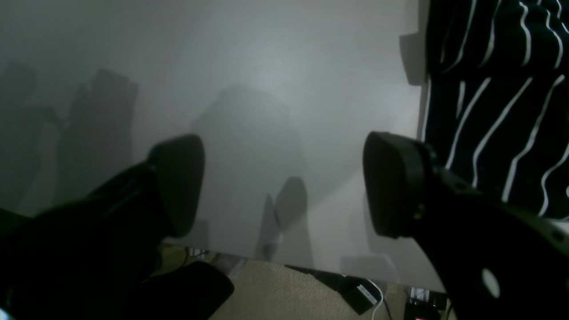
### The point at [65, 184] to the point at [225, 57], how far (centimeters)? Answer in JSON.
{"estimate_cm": 20.7}

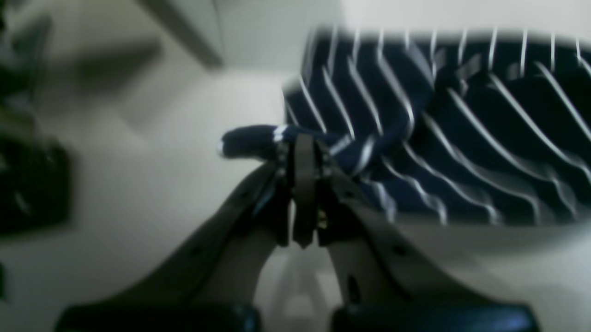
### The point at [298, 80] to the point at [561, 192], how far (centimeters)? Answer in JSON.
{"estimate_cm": 26.6}

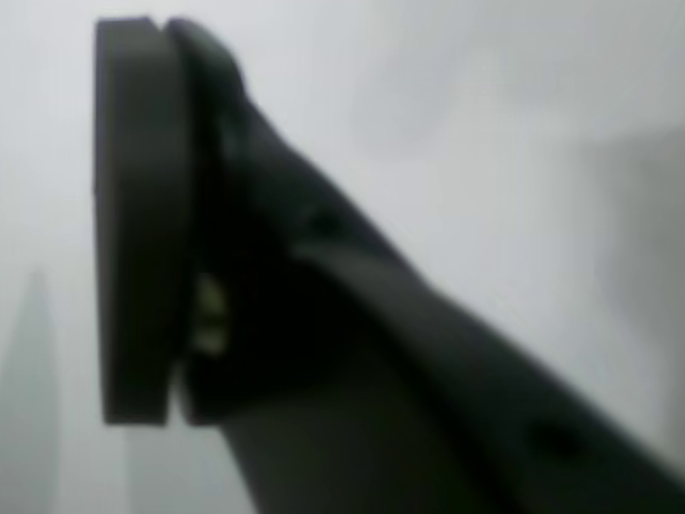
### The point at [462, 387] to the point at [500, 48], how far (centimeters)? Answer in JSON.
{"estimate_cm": 17.1}

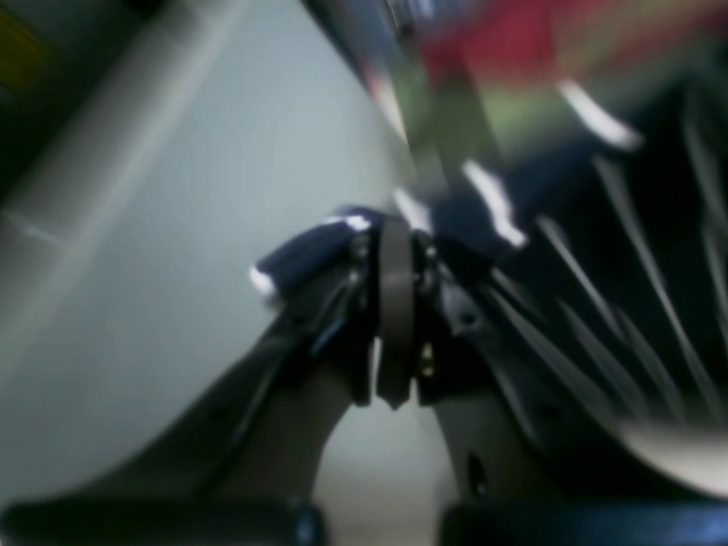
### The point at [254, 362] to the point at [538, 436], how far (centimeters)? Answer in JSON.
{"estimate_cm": 4.7}

